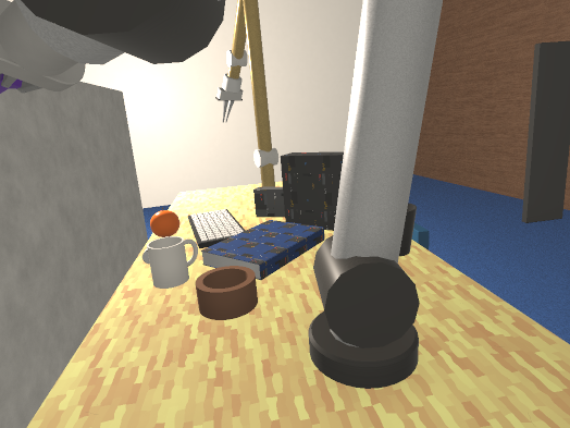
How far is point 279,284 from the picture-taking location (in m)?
0.688

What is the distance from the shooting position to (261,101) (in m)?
1.131

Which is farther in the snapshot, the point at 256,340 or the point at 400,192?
the point at 256,340

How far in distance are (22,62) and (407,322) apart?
43.7 cm

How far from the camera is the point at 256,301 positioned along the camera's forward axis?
62.0 cm

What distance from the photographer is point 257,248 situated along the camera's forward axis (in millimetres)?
785

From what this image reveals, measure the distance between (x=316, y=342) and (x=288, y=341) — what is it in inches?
2.95

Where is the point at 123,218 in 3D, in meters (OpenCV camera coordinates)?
(-0.602, 0.016, 1.361)

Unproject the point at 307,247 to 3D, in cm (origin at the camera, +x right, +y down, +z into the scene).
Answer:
(5.1, 7.6, 83.8)

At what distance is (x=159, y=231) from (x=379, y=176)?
746 millimetres

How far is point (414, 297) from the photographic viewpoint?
404mm

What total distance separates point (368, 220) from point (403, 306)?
10.2 centimetres

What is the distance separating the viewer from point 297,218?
1.005m

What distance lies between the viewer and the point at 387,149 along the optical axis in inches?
14.86

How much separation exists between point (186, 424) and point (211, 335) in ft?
0.516

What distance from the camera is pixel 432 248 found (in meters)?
2.379

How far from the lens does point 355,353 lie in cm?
43.0

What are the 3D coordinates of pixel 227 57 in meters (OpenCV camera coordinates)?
(-0.214, -0.588, 1.350)

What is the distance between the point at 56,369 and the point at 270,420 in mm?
642
